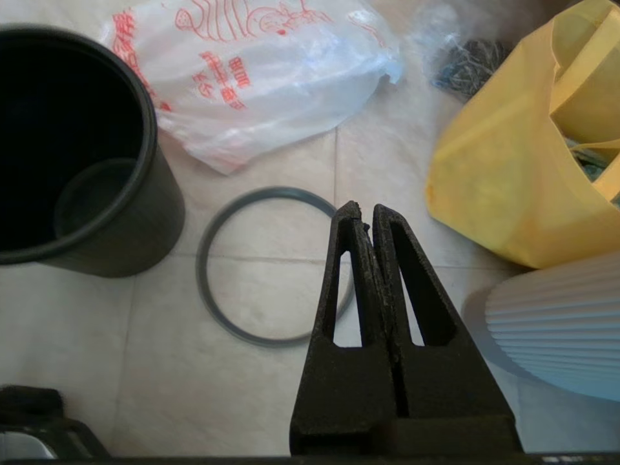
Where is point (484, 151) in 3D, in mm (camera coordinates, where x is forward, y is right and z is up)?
(569, 243, 113)

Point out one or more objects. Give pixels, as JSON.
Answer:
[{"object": "hoop", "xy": [226, 309]}]

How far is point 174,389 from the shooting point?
619 mm

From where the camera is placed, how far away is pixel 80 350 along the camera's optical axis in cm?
62.0

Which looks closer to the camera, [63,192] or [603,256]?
[603,256]

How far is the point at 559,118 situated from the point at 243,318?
527 millimetres

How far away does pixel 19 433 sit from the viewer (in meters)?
0.366

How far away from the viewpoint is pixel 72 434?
0.397 metres

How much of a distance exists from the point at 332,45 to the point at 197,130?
255 millimetres

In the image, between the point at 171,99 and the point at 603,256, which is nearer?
the point at 603,256

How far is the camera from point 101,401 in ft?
1.994

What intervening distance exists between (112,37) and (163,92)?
0.098 meters

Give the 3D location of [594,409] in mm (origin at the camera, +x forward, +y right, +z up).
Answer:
(641, 460, -288)

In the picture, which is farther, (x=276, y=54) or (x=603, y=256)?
(x=276, y=54)

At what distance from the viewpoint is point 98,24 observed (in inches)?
29.86

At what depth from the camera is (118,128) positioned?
0.595 m

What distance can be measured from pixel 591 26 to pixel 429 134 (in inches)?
13.62

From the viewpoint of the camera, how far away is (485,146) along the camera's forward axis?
565 millimetres
